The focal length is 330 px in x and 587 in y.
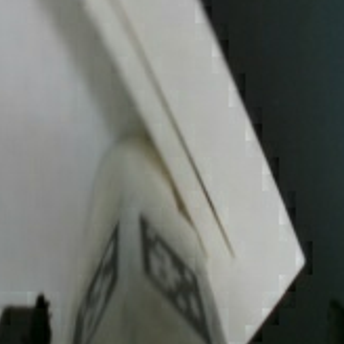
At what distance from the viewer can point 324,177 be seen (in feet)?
0.507

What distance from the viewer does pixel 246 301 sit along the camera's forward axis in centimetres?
12.6

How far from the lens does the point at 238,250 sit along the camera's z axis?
122 millimetres

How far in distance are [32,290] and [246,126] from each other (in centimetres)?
9.5

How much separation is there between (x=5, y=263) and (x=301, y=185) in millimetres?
130

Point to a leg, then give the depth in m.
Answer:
(148, 269), 0.075 m

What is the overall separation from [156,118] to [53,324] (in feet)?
0.241

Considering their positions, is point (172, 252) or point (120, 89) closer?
point (172, 252)

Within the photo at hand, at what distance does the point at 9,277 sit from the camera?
5.37 inches

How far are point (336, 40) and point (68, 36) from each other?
0.368ft

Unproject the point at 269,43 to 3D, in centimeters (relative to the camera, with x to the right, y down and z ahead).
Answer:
(4.1, -3.1, 14.0)

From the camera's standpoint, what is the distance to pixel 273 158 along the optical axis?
149mm

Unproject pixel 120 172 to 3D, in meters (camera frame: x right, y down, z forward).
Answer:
(-0.018, 0.000, 0.113)

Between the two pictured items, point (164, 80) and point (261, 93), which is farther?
point (261, 93)

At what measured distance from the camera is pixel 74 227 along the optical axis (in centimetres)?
13.7

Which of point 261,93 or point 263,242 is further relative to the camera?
point 261,93

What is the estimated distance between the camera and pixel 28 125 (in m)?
0.127

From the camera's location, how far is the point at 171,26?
10.5 cm
